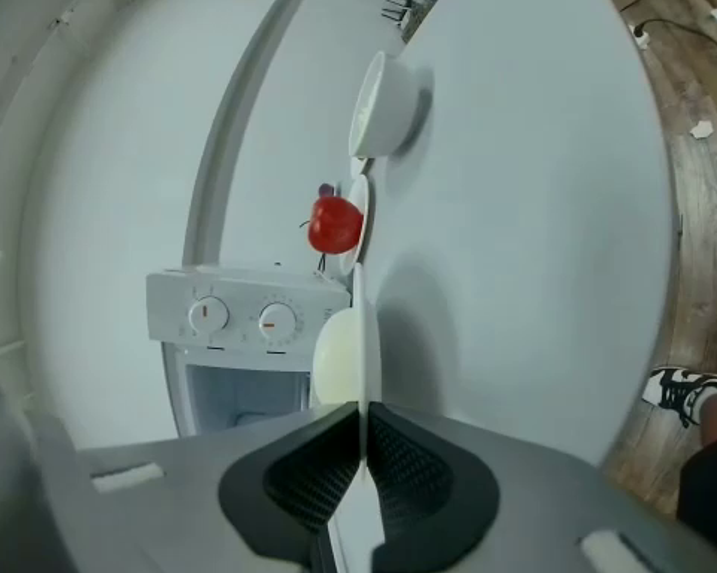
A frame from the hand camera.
1. What depth does the camera see pixel (316,211) at?
A) 5.5 inches B) 11.2 inches C) 22.6 inches D) 45.7 inches
B) 11.2 inches
2. Does pixel (465,124) or pixel (401,290) sit farther from the camera?
A) pixel (401,290) B) pixel (465,124)
A) pixel (401,290)
3. Need the closer of pixel (447,169) and pixel (471,160) to the camera.
A) pixel (471,160) B) pixel (447,169)
A) pixel (471,160)
4. Depth of pixel (450,343) from the viewer?
A) 9.0 inches B) 4.6 inches
B) 4.6 inches
5. Along the viewing direction, how far away is pixel (441,318)?
A) 11.5 inches B) 7.6 inches C) 3.3 inches D) 5.0 inches
D) 5.0 inches
6. Distance of pixel (441,318) relative to pixel (401,290)?
A) 2.3 inches B) 3.4 inches
A) 2.3 inches
